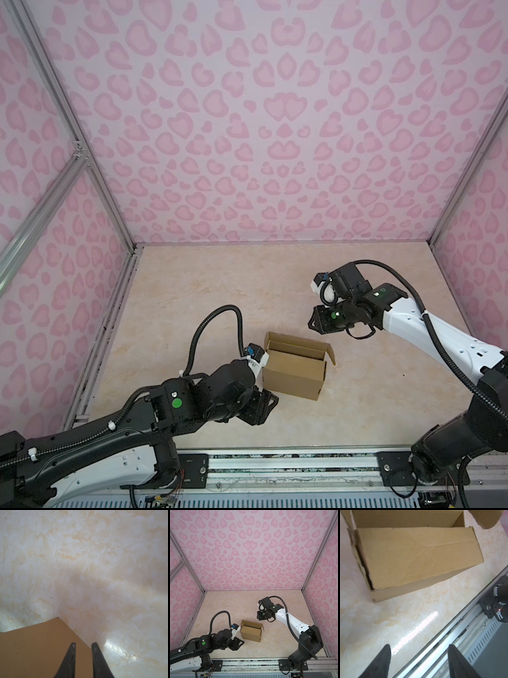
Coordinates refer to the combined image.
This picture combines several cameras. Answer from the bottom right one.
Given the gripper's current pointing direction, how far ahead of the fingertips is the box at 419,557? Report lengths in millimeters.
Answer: Around 43 mm
